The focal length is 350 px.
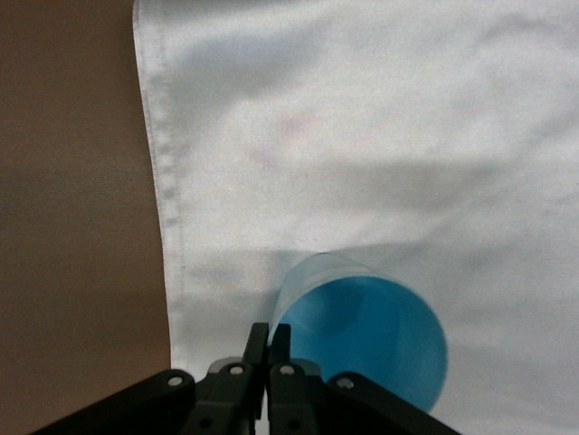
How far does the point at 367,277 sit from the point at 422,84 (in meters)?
0.121

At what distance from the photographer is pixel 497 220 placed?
0.736ft

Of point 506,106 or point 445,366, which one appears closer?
point 445,366

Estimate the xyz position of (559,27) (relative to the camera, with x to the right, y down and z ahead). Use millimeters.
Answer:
(161, -116, 210)

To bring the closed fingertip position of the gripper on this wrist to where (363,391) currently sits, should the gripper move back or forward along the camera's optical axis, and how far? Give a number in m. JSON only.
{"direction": "back", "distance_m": 0.057}

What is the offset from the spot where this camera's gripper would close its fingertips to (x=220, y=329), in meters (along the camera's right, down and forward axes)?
(-0.035, 0.005, 0.055)

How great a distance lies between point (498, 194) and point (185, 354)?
224 millimetres

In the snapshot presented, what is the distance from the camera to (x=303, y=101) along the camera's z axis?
20.5 centimetres

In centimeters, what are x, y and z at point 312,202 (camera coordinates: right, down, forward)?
(1.2, -1.2, 21.5)

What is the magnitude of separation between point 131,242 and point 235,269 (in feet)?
0.216

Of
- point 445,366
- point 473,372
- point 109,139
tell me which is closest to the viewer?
point 445,366

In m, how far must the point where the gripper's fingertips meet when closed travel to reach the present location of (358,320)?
0.074

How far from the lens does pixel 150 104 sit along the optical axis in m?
0.189

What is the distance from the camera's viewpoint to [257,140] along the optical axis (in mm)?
206

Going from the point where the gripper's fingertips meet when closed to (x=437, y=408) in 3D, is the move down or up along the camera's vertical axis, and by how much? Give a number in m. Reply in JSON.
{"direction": "down", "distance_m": 0.062}

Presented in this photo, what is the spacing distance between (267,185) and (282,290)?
2.50 inches

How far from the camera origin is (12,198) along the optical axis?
0.679 feet

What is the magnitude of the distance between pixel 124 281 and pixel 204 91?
124 millimetres

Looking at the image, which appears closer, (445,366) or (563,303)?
(445,366)

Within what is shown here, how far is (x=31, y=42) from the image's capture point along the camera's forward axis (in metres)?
0.200

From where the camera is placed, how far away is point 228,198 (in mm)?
210

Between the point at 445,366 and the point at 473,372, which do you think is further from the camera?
the point at 473,372

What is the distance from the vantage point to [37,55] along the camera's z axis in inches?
7.89

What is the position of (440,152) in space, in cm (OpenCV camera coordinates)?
(9.2, -4.3, 21.7)

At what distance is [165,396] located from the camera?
105 mm

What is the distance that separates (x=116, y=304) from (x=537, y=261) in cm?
27.3

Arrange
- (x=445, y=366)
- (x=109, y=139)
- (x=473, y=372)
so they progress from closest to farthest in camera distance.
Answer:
(x=445, y=366)
(x=109, y=139)
(x=473, y=372)
